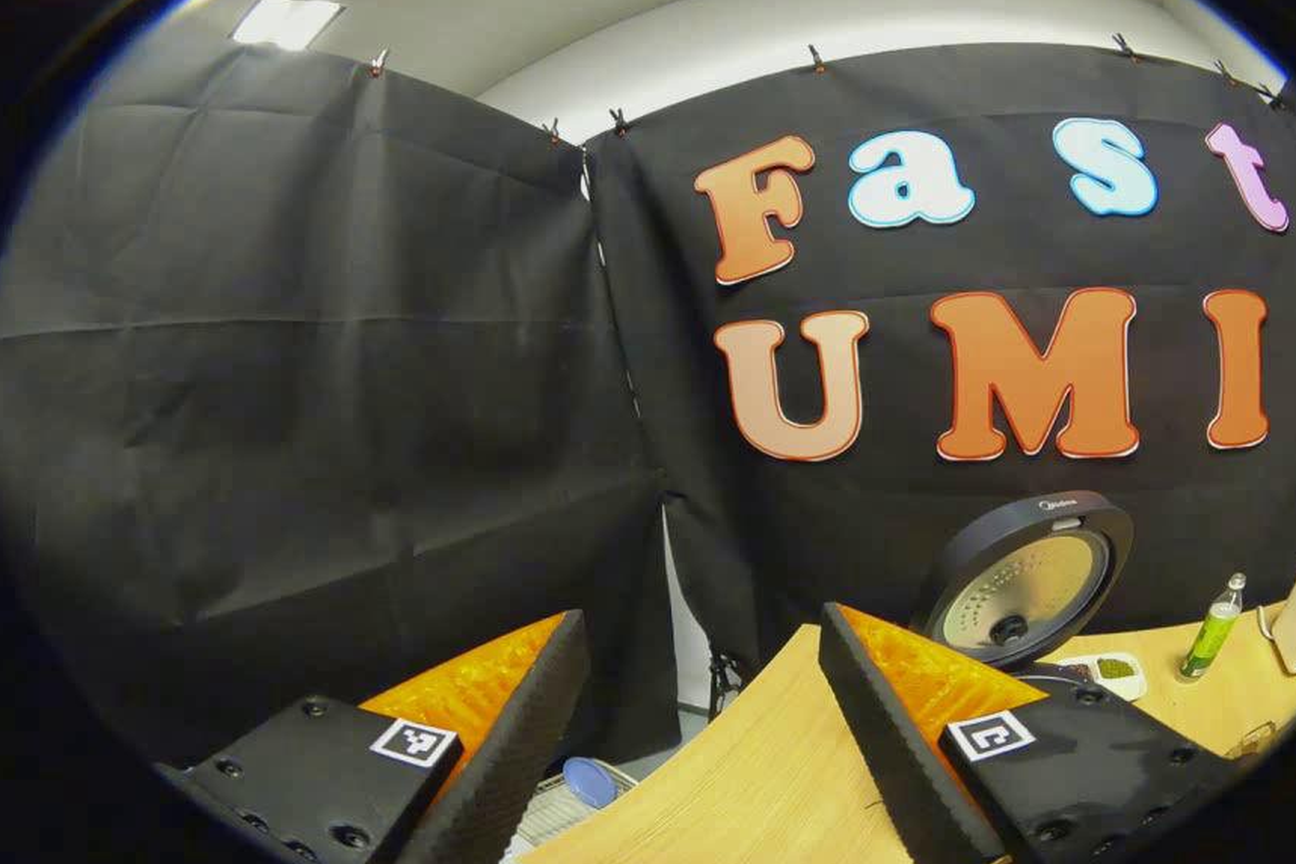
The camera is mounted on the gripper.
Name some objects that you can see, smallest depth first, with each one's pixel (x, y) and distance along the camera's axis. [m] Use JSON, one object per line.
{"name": "orange letter", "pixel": [995, 358], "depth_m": 0.687}
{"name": "light blue letter", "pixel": [909, 175], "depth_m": 0.728}
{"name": "orange letter", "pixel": [756, 187], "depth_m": 0.908}
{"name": "orange letter", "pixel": [749, 347], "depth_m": 0.980}

